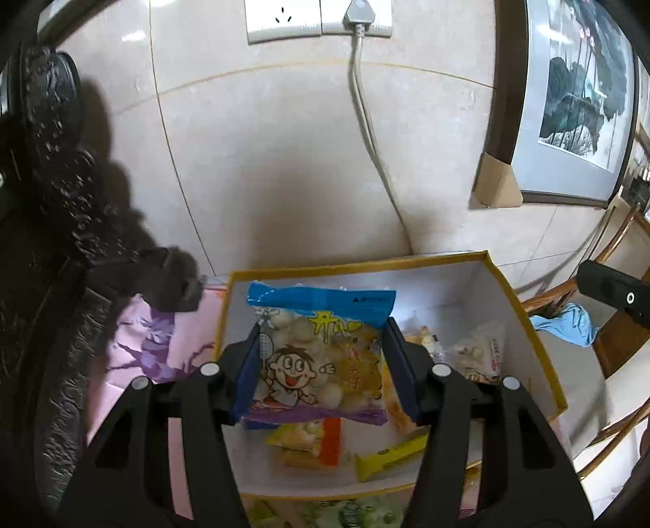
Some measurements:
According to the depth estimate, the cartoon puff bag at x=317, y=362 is 101 millimeters from the camera.
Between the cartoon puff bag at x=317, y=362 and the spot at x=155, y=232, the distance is 392 millimeters.
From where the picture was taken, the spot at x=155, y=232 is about 355 millimeters away.
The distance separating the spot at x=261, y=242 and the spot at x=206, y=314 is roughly 150 millimeters.
